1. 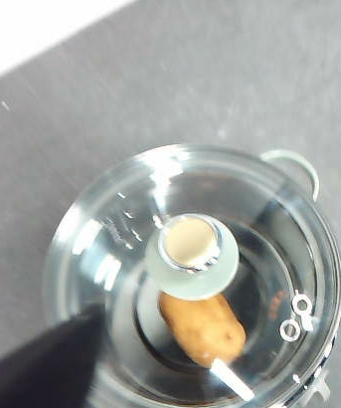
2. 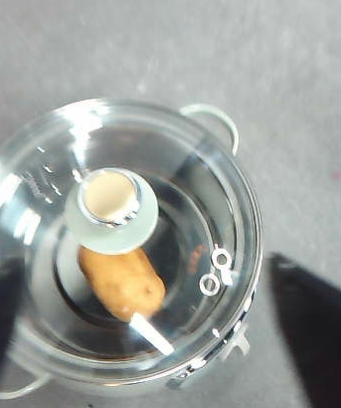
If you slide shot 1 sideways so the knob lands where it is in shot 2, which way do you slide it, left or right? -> left
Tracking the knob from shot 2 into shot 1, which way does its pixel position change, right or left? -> right
